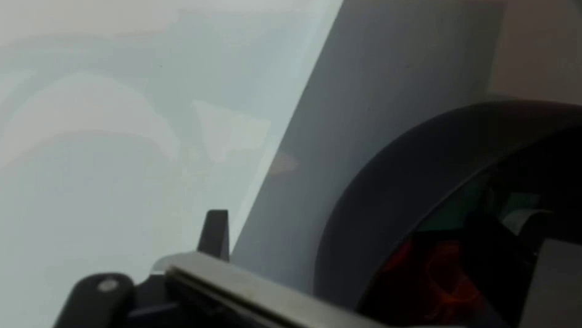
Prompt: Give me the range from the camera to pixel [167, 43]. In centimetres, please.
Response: 22.1 centimetres

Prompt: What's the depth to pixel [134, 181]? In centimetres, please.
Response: 25.1 centimetres

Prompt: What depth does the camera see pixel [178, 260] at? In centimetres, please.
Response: 11.3 centimetres

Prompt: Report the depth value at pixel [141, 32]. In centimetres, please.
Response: 21.3 centimetres

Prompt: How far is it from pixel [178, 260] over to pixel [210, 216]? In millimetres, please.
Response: 40 millimetres

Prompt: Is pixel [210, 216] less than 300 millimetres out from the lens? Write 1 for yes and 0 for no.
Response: 1

